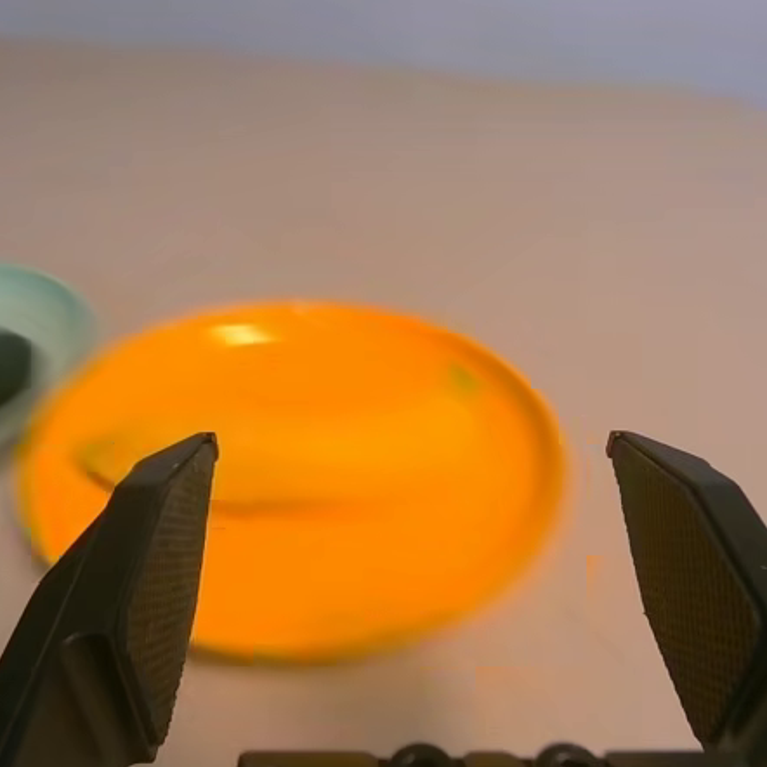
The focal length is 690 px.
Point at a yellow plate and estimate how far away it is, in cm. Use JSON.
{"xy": [389, 481], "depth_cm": 24.8}
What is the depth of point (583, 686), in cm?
19.9
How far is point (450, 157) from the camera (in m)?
0.54
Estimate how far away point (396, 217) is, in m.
0.45
